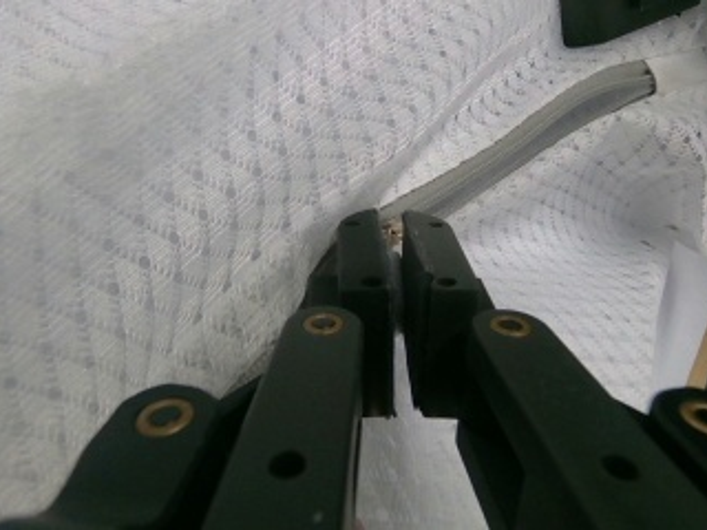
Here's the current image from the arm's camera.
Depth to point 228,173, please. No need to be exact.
12 centimetres from the camera.
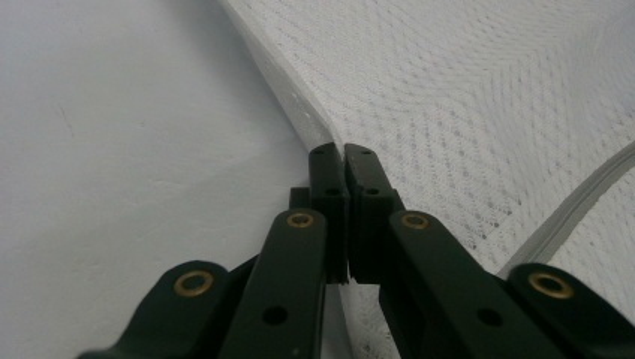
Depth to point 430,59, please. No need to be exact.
18 centimetres from the camera.
